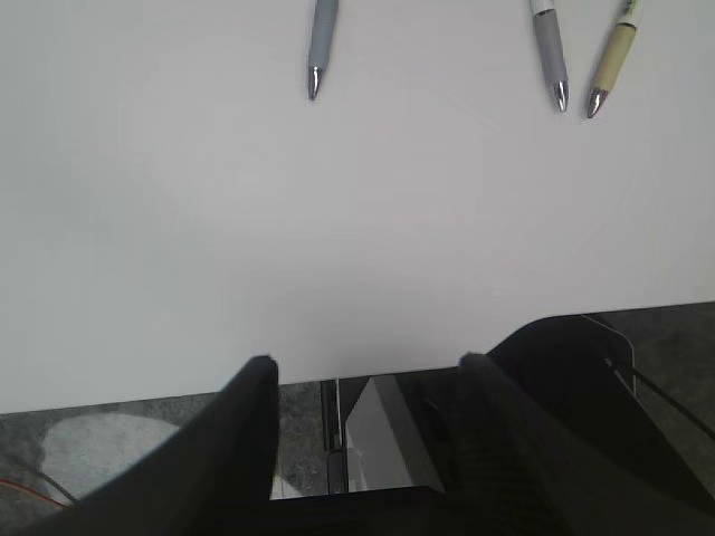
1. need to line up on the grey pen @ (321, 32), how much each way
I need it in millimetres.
The planar move that aligns the end effector with the grey pen @ (321, 32) is 24mm left and 75mm up.
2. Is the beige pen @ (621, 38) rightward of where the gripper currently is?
Yes.
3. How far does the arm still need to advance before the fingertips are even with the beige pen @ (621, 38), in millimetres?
The remaining forward travel before the fingers are even with the beige pen @ (621, 38) is 234mm.
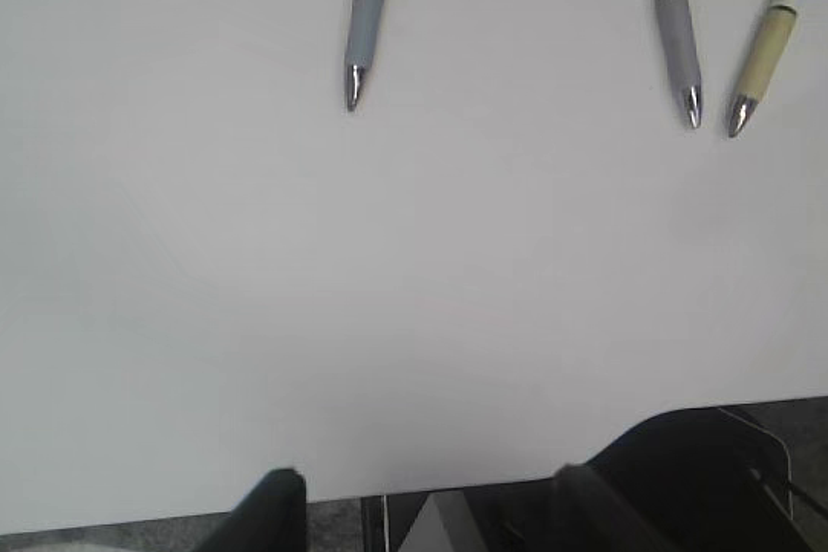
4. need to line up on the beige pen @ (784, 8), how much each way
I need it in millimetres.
The planar move that aligns the end effector with the beige pen @ (784, 8) is 147mm right and 82mm up.
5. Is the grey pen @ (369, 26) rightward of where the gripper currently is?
No.
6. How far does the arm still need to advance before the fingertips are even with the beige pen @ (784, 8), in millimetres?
The remaining forward travel before the fingers are even with the beige pen @ (784, 8) is 237mm.
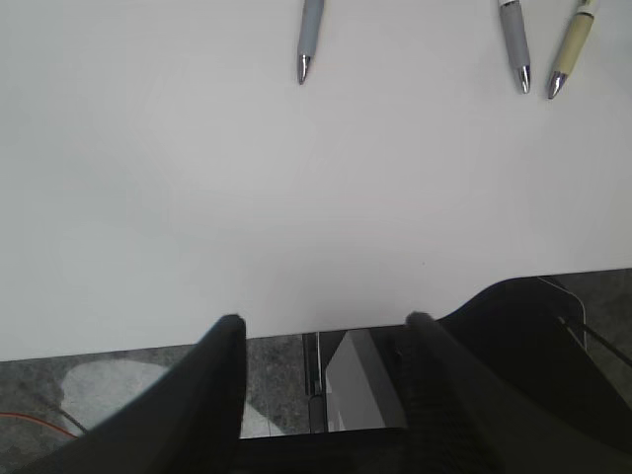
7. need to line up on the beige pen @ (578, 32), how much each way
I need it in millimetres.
The planar move that aligns the end effector with the beige pen @ (578, 32) is 159mm right and 73mm up.
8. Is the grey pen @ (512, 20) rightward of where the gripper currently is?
Yes.
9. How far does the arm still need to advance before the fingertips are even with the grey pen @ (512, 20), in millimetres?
The remaining forward travel before the fingers are even with the grey pen @ (512, 20) is 227mm.
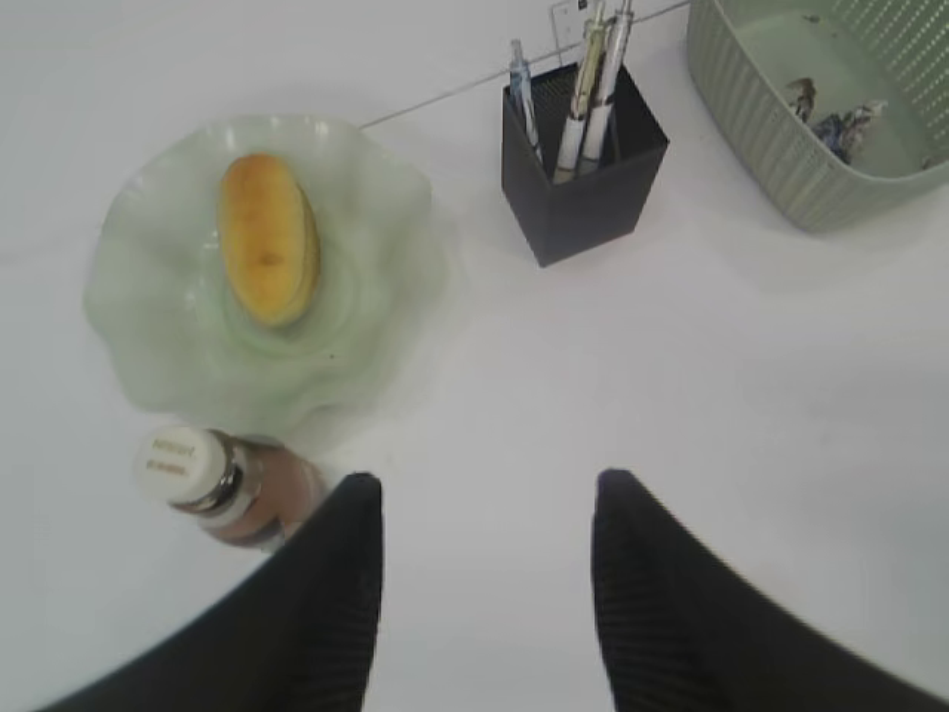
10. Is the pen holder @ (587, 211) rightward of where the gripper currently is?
Yes.
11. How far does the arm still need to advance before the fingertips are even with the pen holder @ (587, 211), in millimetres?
The remaining forward travel before the fingers are even with the pen holder @ (587, 211) is 338mm.
